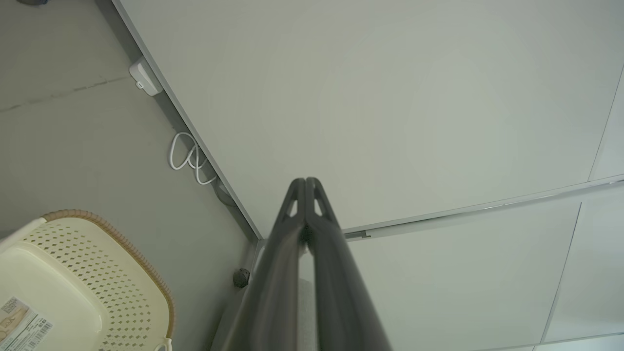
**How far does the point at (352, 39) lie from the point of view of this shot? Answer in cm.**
approximately 58.3 centimeters

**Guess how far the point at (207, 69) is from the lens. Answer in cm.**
approximately 64.1 centimeters

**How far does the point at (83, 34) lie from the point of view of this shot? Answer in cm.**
approximately 53.3 centimeters

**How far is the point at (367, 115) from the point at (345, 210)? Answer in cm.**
approximately 36.8 centimeters

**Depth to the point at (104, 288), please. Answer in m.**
approximately 0.417 meters

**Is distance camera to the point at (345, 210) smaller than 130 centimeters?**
yes

